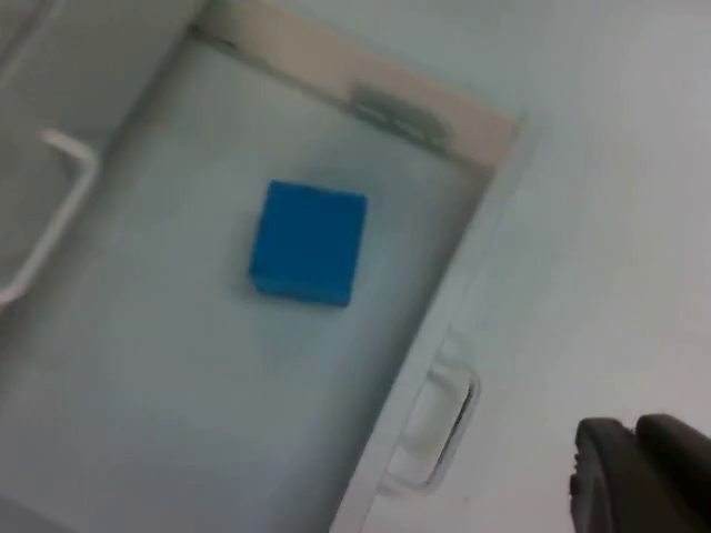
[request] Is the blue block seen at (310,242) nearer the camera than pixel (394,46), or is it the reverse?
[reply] the blue block seen at (310,242)
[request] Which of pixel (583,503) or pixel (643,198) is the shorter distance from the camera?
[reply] pixel (583,503)
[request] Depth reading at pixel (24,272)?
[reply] roughly 263 mm
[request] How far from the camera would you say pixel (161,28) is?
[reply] roughly 324 mm
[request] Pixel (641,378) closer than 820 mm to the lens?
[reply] yes
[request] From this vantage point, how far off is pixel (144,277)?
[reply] roughly 395 mm
